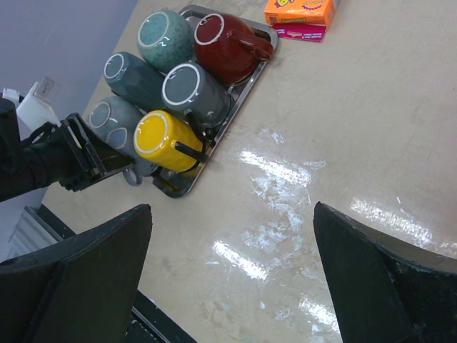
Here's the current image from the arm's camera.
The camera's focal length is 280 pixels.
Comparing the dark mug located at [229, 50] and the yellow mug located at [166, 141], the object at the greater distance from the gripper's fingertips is the dark mug.
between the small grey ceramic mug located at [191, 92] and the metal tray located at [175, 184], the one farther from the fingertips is the metal tray.
